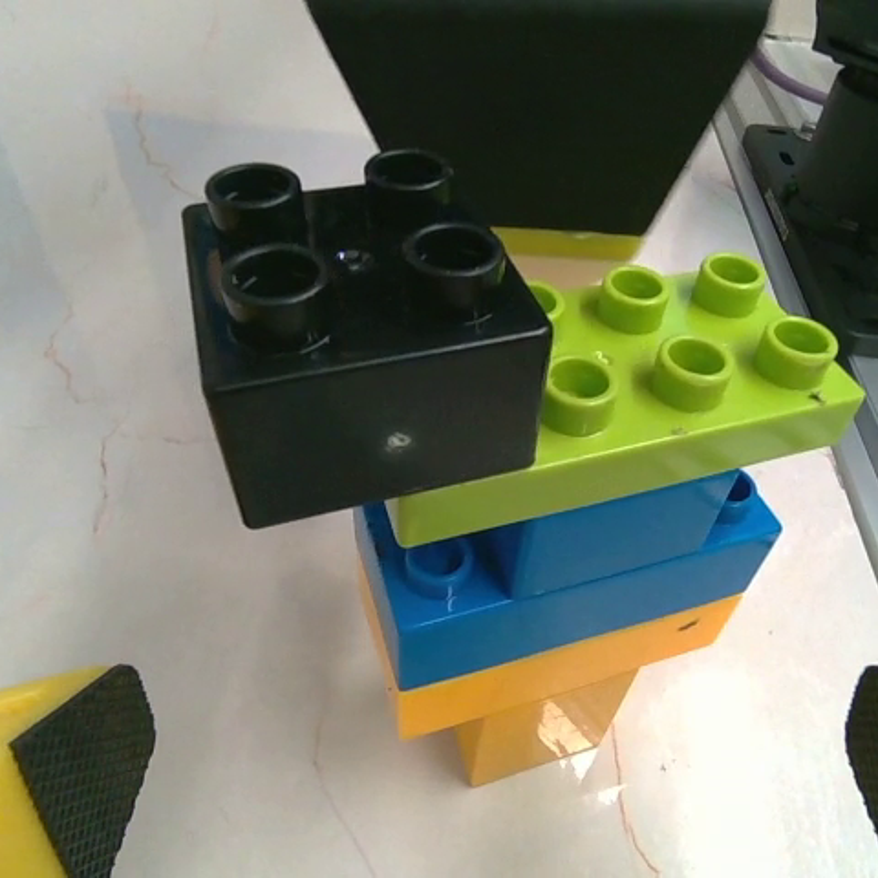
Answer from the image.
Would the black brick seen at (359, 348) need a longer hook than the blue brick seen at (558, 578) to pull it in to the camera?
A: no
B: yes
-> A
If the robot must leave behind whichever item appears nearer the bottom of the photo, which of the blue brick seen at (558, 578) or the black brick seen at (359, 348) does it take?
A: the blue brick
B: the black brick
-> B
Suppose a person claims the blue brick seen at (558, 578) is closer to the lens than the black brick seen at (359, 348). Is that person wrong or right?
A: right
B: wrong
-> B
Which of the blue brick seen at (558, 578) or the lime green brick seen at (686, 396) has the larger y coordinate if y increases downward in the image?
A: the blue brick
B: the lime green brick
-> A
Does nudging the black brick seen at (359, 348) on its left side, as the camera sees it, move it closer or farther, relative to the lime green brick seen at (686, 396)?
A: closer
B: farther
-> A
If the blue brick seen at (558, 578) and the black brick seen at (359, 348) got mixed up and traded places, where would the blue brick seen at (558, 578) sit relative to the black brick seen at (359, 348) afterward, right or left?
A: right
B: left
-> B
